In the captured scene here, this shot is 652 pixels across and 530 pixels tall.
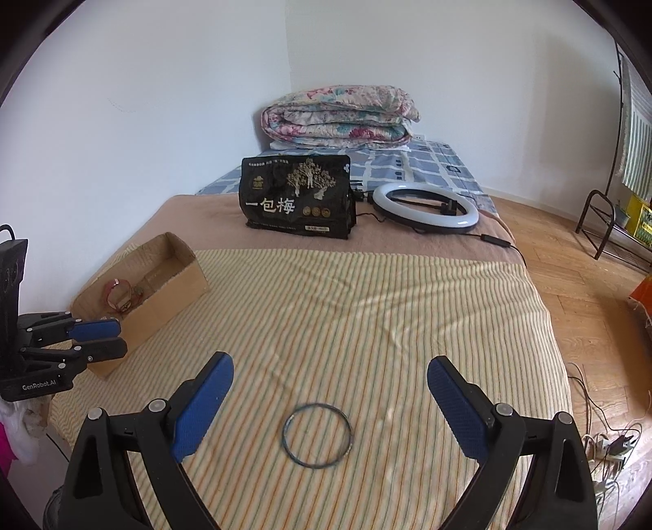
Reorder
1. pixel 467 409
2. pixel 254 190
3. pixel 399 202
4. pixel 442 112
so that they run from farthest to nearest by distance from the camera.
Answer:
pixel 442 112 > pixel 399 202 > pixel 254 190 > pixel 467 409

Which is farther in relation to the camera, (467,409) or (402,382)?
(402,382)

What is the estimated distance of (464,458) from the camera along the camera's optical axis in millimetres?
175

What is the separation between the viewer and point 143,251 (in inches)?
15.44

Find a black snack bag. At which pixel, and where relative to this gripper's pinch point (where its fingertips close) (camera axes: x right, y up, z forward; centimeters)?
(298, 198), offset (-5.7, 19.7, 32.4)

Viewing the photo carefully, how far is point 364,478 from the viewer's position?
0.592ft

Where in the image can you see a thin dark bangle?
(317, 435)

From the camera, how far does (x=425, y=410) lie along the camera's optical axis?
223 mm

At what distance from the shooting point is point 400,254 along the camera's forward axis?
42.0 cm

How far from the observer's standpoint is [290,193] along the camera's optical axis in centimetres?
45.6

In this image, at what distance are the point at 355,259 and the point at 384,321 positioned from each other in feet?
0.44

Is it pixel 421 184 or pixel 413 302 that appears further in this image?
pixel 421 184

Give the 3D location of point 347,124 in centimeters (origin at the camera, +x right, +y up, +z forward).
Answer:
(9.3, 73.9, 100.4)

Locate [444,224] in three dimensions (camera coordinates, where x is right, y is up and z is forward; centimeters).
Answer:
(22.3, 11.2, 43.5)

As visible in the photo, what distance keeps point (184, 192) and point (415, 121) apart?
3.328 feet

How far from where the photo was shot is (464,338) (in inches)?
11.12

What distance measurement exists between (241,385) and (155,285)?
0.906ft

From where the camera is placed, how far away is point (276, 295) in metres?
0.36

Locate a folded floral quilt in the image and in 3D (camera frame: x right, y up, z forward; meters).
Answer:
[340, 116], at (0.059, 0.765, 0.971)

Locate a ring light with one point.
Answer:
(426, 208)

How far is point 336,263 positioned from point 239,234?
0.23 meters
